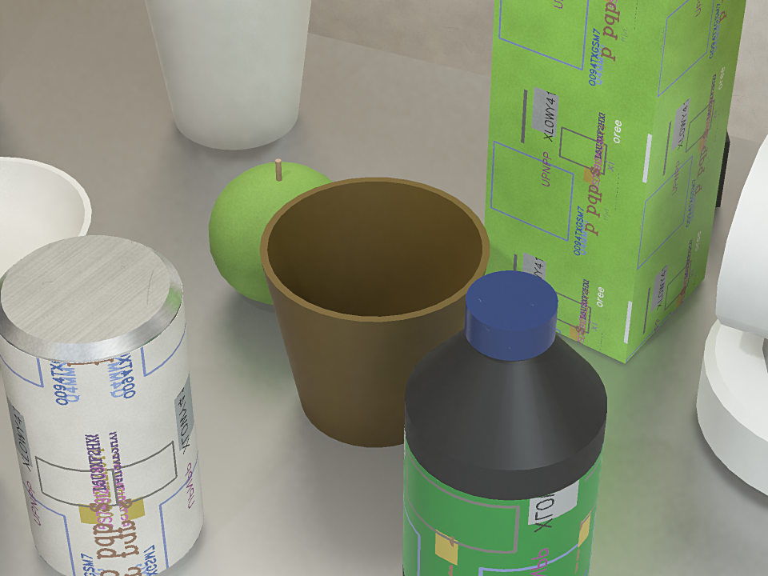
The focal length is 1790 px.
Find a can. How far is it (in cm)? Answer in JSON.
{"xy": [102, 406], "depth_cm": 61.0}
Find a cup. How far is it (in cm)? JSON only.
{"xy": [368, 274], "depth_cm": 75.6}
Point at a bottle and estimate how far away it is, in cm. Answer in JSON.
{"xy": [502, 442], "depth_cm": 58.2}
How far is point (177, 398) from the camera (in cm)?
63.2
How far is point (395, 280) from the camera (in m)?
0.756
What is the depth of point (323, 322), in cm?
67.4
